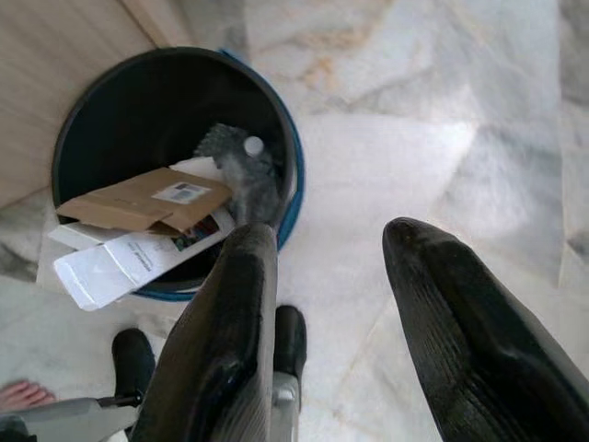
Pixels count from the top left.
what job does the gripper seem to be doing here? Probably throwing away or picking up trash
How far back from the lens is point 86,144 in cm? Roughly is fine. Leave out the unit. 47
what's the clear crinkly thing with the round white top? It looks like a crumpled clear plastic bottle with a white cap.
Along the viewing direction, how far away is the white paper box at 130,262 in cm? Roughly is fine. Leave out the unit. 42
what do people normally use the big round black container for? It's normally used for holding trash until it's emptied.
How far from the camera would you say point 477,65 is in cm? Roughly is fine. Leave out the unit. 69
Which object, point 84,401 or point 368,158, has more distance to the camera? point 368,158
